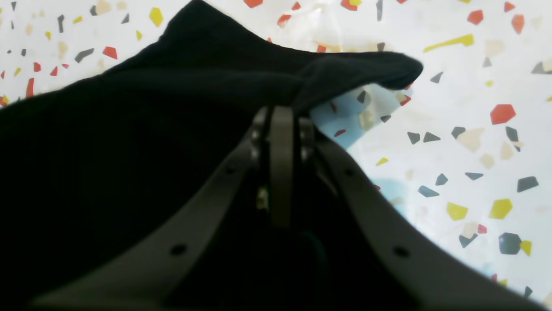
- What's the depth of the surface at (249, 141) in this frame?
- 9.9 cm
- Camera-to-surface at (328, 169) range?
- 8.8 cm
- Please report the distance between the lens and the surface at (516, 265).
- 16.8 cm
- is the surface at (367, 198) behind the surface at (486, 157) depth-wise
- nope
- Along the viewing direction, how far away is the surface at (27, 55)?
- 24.7 cm
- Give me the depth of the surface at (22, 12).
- 24.5 cm
